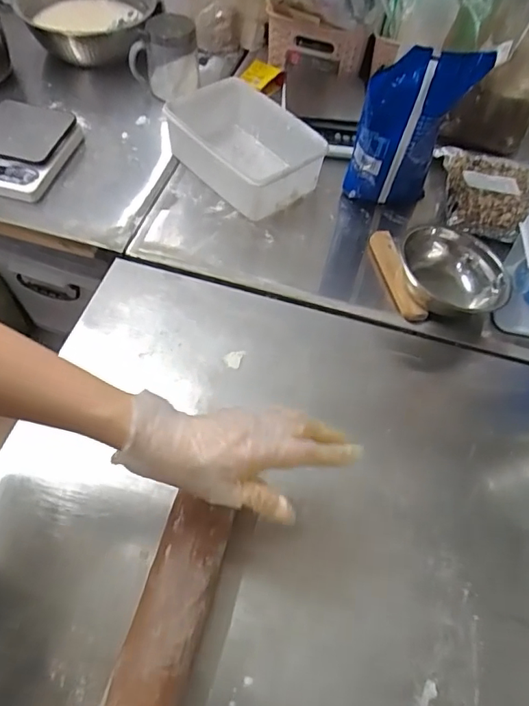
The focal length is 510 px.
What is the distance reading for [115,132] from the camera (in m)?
0.868

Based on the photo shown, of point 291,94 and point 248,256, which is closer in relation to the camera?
point 248,256

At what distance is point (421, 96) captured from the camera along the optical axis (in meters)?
0.626

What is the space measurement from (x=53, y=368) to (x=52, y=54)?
30.35 inches

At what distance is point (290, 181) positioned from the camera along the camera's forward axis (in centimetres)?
75.8

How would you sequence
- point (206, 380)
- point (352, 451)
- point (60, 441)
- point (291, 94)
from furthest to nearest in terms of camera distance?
point (291, 94) → point (206, 380) → point (60, 441) → point (352, 451)

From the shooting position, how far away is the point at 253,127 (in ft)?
2.704

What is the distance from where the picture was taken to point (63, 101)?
923 millimetres

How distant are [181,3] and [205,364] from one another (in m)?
0.746

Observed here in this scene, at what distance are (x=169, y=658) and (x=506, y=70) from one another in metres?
0.905

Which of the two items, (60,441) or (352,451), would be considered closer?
(352,451)

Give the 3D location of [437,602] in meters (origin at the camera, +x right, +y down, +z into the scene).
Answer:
(0.166, 0.239, 0.492)

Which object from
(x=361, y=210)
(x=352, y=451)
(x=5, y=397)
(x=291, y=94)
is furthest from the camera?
(x=291, y=94)

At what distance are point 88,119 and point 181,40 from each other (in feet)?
0.698

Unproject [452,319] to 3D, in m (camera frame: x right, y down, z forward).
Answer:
(0.246, -0.043, 0.672)

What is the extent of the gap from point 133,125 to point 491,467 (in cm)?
75.6

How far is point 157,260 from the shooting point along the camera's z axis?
0.697m

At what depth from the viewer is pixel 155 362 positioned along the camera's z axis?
62.3 cm

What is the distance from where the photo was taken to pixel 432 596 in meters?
0.496

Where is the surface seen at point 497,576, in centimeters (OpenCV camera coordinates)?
(22.7, 21.7, 50.1)

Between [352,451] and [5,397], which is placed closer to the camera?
[5,397]

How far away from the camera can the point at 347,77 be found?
924mm

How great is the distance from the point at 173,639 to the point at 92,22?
3.029 feet
